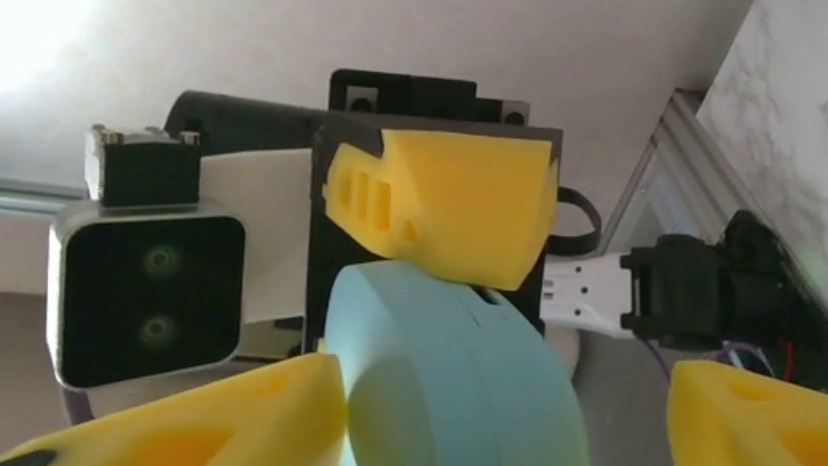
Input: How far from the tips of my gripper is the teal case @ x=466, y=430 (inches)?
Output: 0.5
